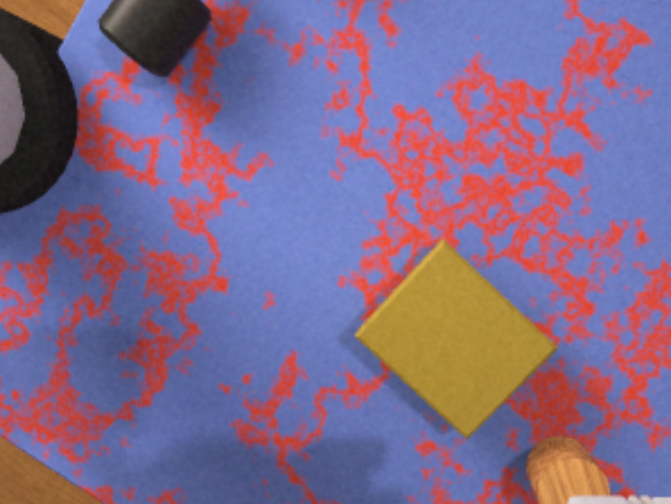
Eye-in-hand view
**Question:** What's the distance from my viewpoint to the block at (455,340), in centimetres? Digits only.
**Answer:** 30.6

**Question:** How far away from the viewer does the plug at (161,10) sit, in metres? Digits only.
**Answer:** 0.311

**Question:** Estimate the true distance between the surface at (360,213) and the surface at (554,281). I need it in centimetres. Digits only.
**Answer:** 9.2

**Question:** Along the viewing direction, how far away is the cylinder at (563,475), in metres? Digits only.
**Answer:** 0.296

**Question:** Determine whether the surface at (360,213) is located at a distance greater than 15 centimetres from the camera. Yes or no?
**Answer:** yes

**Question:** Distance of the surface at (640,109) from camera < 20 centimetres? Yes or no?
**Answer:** no

